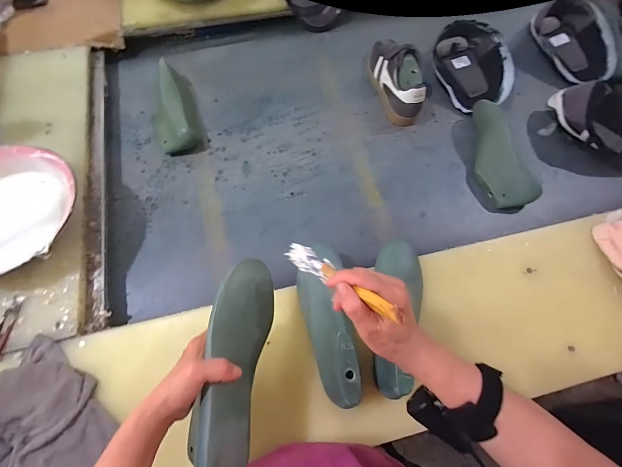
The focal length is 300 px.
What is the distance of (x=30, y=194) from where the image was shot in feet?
1.851

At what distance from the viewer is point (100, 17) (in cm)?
79.4

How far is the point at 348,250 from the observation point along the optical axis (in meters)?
0.626

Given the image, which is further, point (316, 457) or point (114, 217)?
point (114, 217)

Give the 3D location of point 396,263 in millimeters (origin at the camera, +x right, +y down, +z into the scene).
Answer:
(153, 54, 547)

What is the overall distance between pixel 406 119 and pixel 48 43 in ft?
2.929

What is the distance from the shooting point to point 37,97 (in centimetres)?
68.8

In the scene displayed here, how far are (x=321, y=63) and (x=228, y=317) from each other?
695mm

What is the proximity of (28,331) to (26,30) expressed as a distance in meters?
0.718

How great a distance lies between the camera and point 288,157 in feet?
2.301

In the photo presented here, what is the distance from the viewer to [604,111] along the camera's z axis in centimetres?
69.3

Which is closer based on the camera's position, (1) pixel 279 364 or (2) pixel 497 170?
(1) pixel 279 364

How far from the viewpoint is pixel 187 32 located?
32.28 inches

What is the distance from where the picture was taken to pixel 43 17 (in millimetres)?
741

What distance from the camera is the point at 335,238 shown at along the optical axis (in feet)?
2.089

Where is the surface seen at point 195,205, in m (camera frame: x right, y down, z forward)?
(-0.254, -0.062, 0.668)

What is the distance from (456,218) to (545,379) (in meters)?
0.326

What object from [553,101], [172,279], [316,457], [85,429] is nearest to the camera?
[316,457]

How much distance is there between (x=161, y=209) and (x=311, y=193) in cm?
33.0

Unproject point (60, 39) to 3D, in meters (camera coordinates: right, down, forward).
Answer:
(-0.627, -0.486, 0.763)

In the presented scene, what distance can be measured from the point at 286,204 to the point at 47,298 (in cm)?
46.0

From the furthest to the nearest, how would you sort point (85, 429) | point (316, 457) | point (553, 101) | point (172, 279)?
1. point (553, 101)
2. point (172, 279)
3. point (85, 429)
4. point (316, 457)
